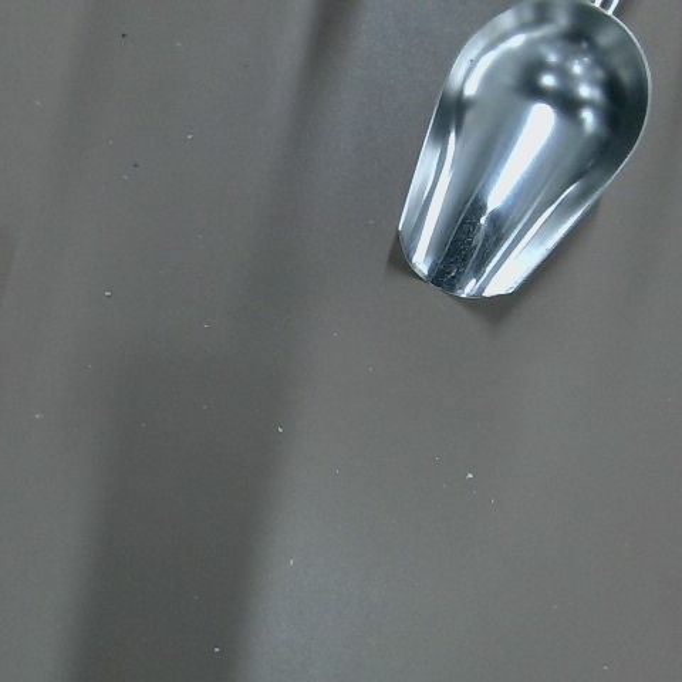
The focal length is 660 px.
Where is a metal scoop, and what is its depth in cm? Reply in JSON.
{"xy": [524, 142], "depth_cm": 33.0}
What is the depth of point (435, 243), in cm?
33.9
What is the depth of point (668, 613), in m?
0.343
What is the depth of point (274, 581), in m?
0.346
